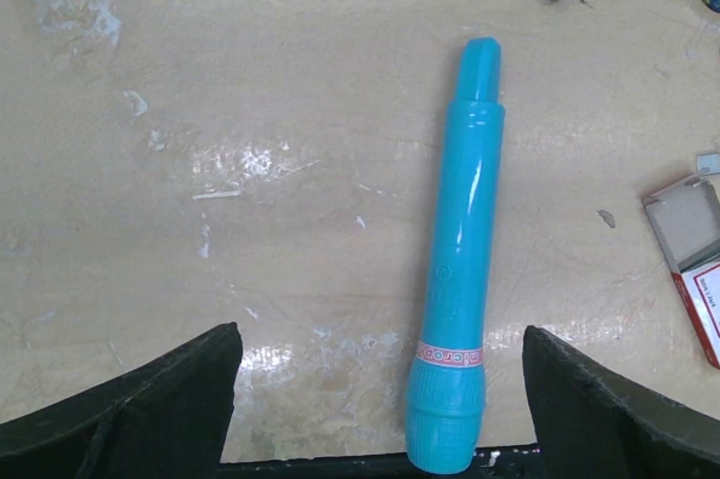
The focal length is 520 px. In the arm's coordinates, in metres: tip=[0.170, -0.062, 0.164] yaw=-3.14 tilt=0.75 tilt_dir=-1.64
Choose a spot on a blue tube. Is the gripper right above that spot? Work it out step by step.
Blue tube: pixel (446, 374)
Going straight down, the gripper lands at: (374, 267)
Gap right in the image ≈ 0.037 m
Gap up in the image ≈ -0.052 m
Image right, in the arm's axes = (cos(yaw), sin(yaw)) = (cos(-3.14), sin(-3.14)) = (-1.000, -0.002)
Image up, in the arm's axes = (-sin(yaw), cos(yaw)) = (0.002, -1.000)
Move = gap right × image right + gap up × image up = 0.037 × (-1.000, -0.002) + (-0.052) × (0.002, -1.000) = (-0.037, 0.052) m
Goal = tip + move = (0.170, -0.062) + (-0.037, 0.052) = (0.133, -0.010) m
Distance to move = √((-0.037)² + 0.052²) = 0.064 m
Lined up (within 0.02 m)? 0.064 ≥ 0.02, so no
